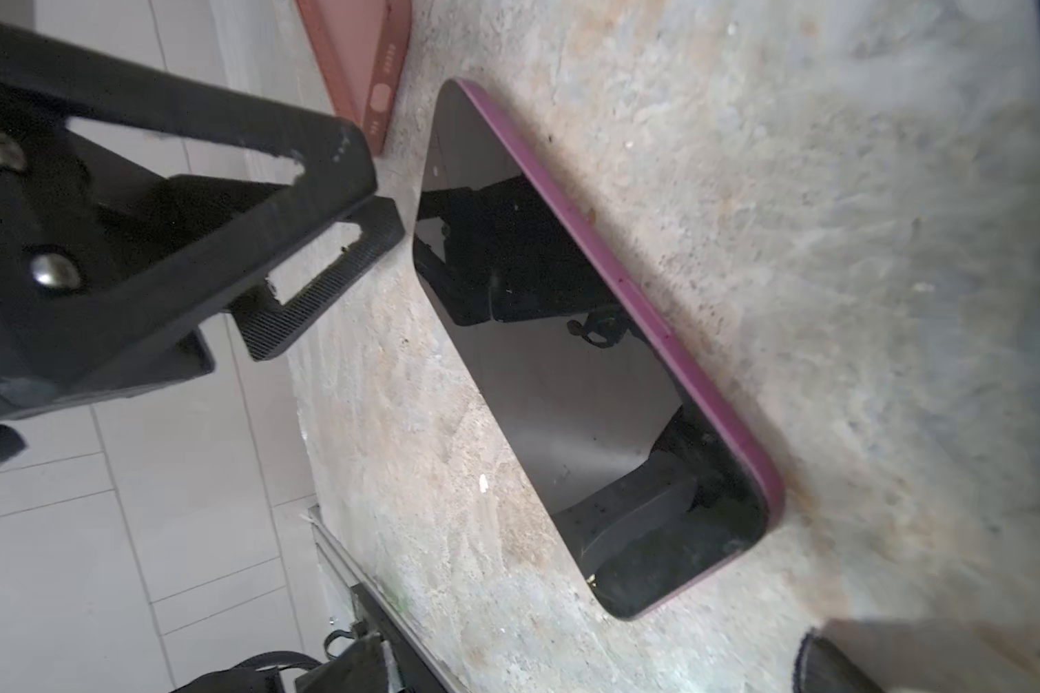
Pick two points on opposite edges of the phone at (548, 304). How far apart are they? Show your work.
Actual size ≈ 14.7 cm
Edge pixels: (434, 115), (709, 571)
Size in pixels = √((709 - 434)² + (571 - 115)²) = 533 px
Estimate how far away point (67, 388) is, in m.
0.09
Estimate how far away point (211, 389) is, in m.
0.51
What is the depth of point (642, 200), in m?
0.10
